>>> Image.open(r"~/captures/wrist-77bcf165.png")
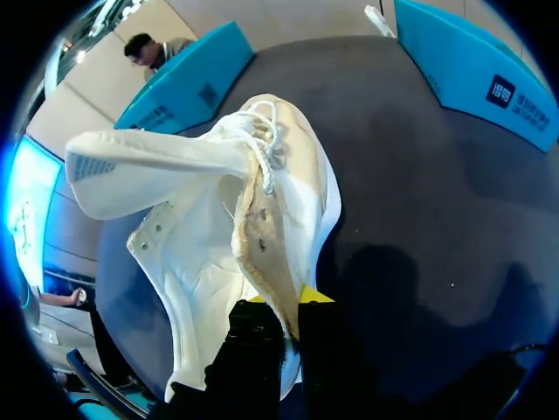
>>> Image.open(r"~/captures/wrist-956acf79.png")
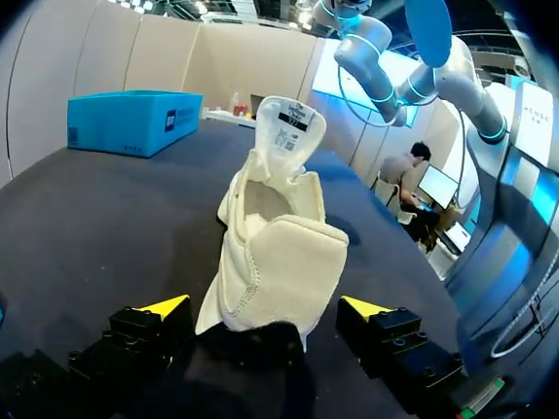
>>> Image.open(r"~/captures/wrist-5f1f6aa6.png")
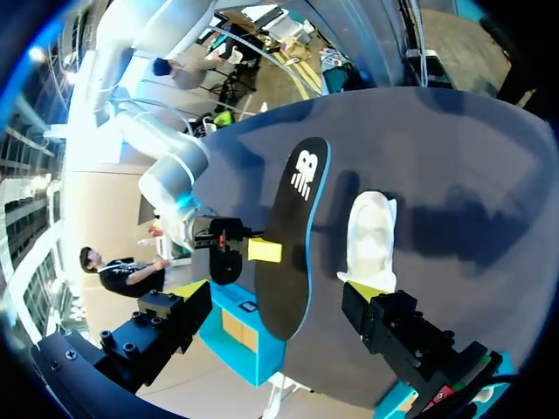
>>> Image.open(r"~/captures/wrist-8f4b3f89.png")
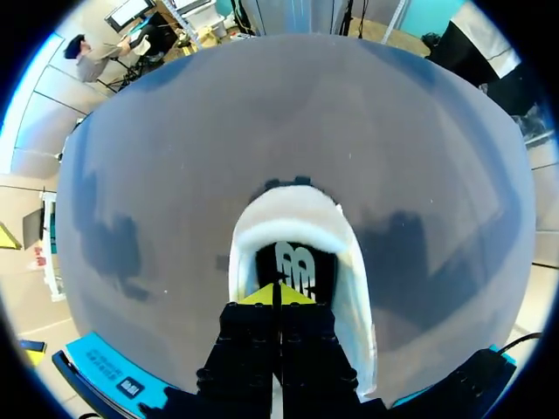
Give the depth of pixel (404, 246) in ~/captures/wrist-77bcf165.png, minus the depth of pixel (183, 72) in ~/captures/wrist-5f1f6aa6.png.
-102.5 cm
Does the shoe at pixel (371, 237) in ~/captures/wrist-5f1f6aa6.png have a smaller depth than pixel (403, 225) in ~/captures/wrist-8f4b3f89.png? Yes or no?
no
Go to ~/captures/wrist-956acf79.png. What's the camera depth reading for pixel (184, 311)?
about 8.5 cm
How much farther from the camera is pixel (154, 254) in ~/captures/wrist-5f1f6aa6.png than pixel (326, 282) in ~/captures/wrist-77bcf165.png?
187.6 cm
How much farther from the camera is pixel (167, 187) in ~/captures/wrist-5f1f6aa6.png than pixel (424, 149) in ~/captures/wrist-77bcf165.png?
16.7 cm
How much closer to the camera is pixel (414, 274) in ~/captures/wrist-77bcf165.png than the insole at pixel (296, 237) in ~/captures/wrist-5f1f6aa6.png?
6.1 cm
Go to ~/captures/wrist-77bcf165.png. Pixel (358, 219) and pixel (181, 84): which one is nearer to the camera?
pixel (358, 219)
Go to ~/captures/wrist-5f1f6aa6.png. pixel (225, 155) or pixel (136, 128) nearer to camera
pixel (136, 128)
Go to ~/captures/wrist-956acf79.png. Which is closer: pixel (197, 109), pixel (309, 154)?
pixel (309, 154)
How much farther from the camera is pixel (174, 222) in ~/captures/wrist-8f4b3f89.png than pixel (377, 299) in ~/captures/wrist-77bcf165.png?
6.0 cm
